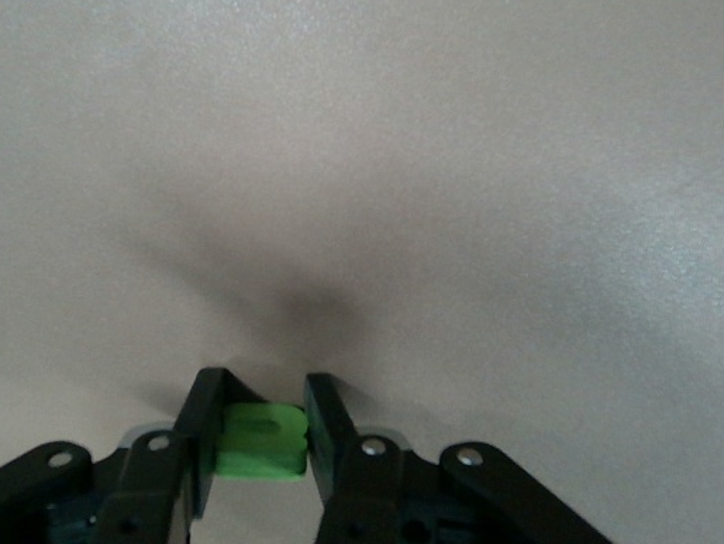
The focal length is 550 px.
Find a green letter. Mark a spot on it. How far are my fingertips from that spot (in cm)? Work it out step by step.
Where the fingertips would meet: pixel (267, 418), depth ≈ 16.4 cm
Green letter: pixel (261, 441), depth ≈ 13.9 cm
Forward = object depth - fingertip depth = 13.9 - 16.4 = -2.5 cm
Right of the fingertips ≈ 0.0 cm
Down from the fingertips ≈ -0.3 cm
Straight-line distance = sqrt(forward^2 + right^2 + down^2) = sqrt((-2.5)^2 + 0.0^2 + (-0.3)^2) = 2.5 cm
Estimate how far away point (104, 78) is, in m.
0.14
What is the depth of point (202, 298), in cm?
15.2
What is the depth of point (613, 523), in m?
0.16
